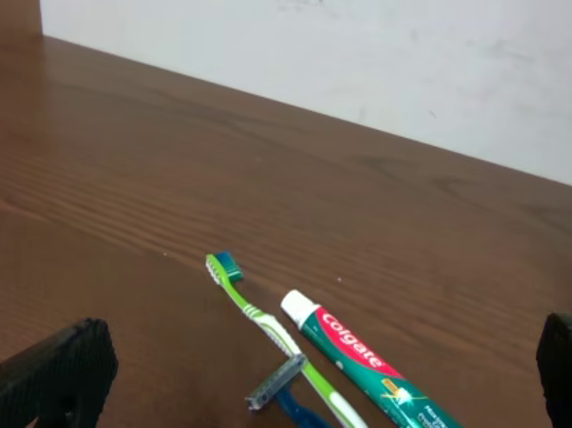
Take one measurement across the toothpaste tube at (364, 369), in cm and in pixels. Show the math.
True size ≈ 2.1 cm
Endpoints: (355, 381), (377, 355)
Apparent size = √((377 − 355)² + (381 − 355)²) = 34 px
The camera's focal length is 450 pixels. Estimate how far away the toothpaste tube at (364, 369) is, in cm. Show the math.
Distance = focal length × true size / apparent size = 450 × 2.1 / 34 = 27.8 cm
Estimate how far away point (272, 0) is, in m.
0.573
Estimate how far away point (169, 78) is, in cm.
63.3
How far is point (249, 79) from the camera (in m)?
0.631
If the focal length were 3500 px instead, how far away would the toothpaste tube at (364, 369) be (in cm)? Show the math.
Distance = focal length × true size / apparent size = 3500 × 2.1 / 34 = 216.2 cm
